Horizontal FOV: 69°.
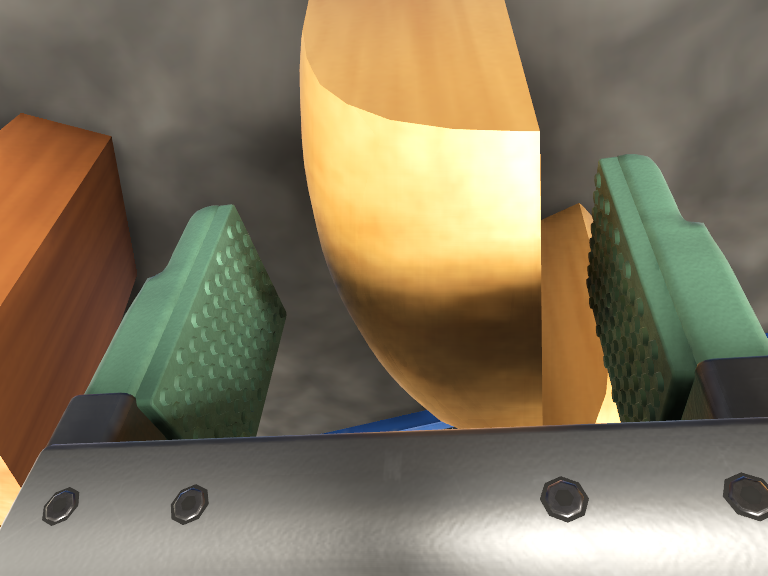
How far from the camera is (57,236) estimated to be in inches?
6.85

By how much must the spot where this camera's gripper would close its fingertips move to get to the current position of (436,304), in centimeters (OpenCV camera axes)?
(0.2, 1.3, -2.5)

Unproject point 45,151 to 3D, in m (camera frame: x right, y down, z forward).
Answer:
(-0.117, -0.047, 0.194)

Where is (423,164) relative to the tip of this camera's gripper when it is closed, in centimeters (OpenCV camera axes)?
(-0.2, -1.0, -4.3)

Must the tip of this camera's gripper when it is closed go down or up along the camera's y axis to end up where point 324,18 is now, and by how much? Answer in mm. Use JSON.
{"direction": "up", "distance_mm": 52}

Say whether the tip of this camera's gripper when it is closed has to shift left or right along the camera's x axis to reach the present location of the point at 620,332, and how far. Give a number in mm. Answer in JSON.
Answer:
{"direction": "right", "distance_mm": 36}

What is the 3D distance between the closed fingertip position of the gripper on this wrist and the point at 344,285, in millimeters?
21

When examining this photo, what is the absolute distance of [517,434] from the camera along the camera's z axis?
0.07 meters

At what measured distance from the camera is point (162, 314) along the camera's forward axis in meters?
0.10

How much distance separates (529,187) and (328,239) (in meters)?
0.04

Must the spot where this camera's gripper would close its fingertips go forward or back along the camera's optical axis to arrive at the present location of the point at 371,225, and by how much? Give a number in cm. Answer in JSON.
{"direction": "back", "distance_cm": 3.1}

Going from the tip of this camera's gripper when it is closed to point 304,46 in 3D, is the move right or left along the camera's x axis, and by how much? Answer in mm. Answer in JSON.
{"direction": "left", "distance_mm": 25}

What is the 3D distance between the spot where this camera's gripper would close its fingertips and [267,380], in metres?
0.05

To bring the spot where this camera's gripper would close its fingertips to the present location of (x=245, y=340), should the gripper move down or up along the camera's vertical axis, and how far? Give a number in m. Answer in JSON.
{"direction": "down", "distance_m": 0.021}

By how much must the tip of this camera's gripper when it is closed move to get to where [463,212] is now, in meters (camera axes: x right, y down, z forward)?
(0.005, -0.003, -0.040)

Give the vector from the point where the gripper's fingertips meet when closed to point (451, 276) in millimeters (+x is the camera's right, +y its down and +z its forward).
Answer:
(4, 7, -30)

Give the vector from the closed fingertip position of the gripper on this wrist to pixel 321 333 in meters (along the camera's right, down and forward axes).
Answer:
(-0.041, 0.033, 0.162)

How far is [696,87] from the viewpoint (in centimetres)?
19.4

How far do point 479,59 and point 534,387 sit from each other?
7.0cm

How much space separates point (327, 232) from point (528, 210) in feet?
0.14
